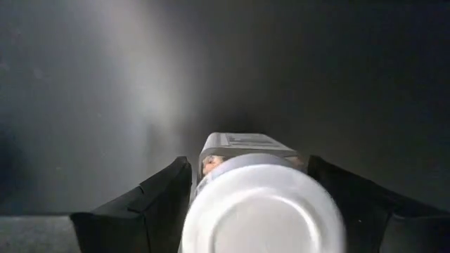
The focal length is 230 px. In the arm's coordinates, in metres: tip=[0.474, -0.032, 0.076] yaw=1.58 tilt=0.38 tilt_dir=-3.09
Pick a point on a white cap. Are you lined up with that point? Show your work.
White cap: pixel (263, 210)
Spot straight below the gripper: (248, 168)
Offset right in the image ≈ 0.001 m
Offset up in the image ≈ -0.005 m
Image right, in the arm's axes = (cos(yaw), sin(yaw)) = (cos(1.58), sin(1.58)) = (-0.009, 1.000)
Image up, in the arm's axes = (-sin(yaw), cos(yaw)) = (-1.000, -0.009)
Move = offset right × image right + offset up × image up = 0.001 × (-0.009, 1.000) + (-0.005) × (-1.000, -0.009) = (0.005, 0.001) m
Target = tip + move = (0.474, -0.032) + (0.005, 0.001) = (0.479, -0.031) m
Distance to move = √(0.005² + 0.001²) = 0.005 m
Lined up (within 0.02 m)? 0.005 < 0.02, so yes
